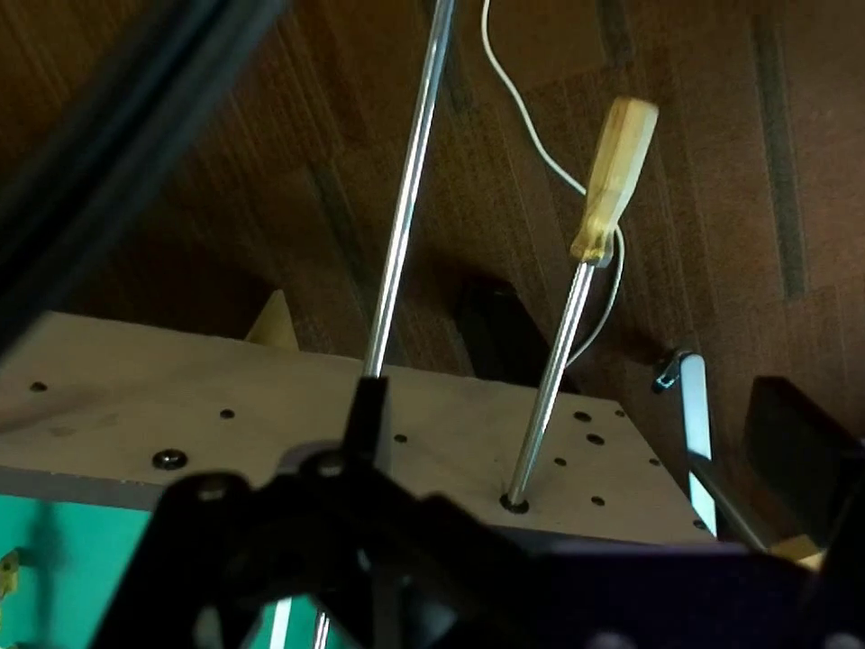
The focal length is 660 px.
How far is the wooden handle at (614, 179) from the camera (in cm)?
46.6
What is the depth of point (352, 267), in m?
1.357
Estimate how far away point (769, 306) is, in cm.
151.4
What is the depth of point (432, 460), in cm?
63.7
